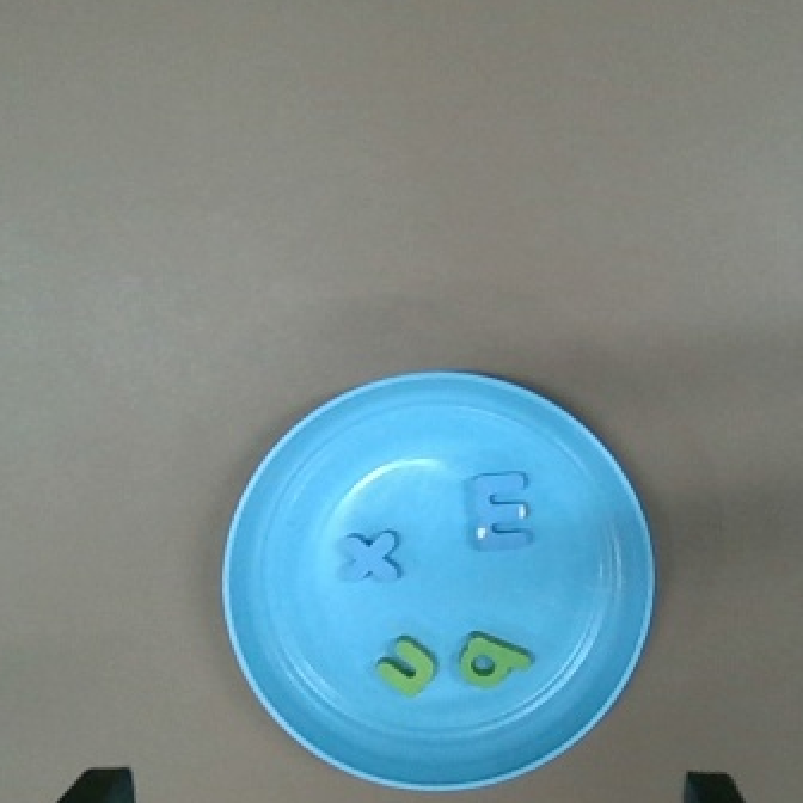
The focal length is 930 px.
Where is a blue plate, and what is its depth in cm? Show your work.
Position in the image: (440, 565)
Edge pixels: (248, 486), (626, 675)
Apparent span = sqrt((626 - 248)^2 + (675 - 486)^2) = 423 px
Actual span ≈ 19.8 cm
Depth = focal length * actual span / apparent span = 930 * 19.8 / 423 = 43.5 cm
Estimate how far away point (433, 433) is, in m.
0.440
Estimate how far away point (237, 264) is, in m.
0.433
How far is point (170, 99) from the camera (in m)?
0.420
